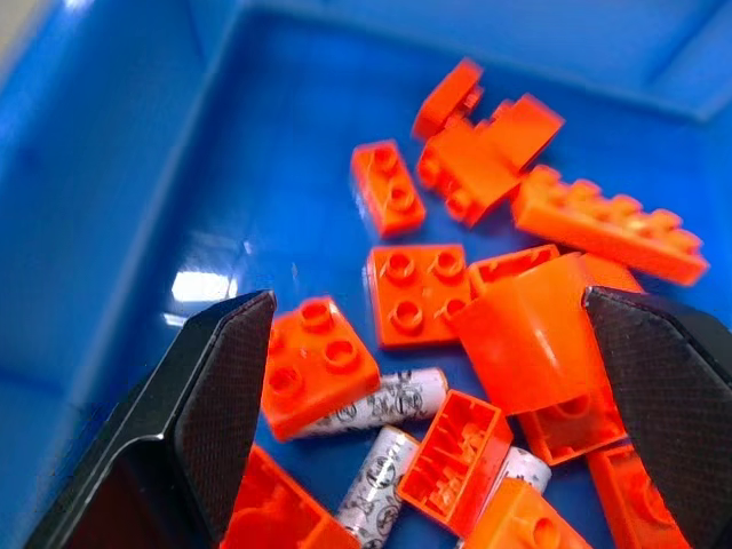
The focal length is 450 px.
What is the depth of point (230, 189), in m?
0.147
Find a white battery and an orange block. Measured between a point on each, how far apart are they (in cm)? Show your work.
White battery: pixel (370, 509), depth ≈ 11.0 cm
Orange block: pixel (451, 475), depth ≈ 11.4 cm
Offset across the image ≈ 2.2 cm
Depth offset = 11.4 - 11.0 = 0.4 cm
Straight-line distance = √(offset across the image² + depth offset²) = √(2.2² + 0.4²) = 2.2 cm
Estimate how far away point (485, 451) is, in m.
0.113
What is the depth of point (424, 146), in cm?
15.3
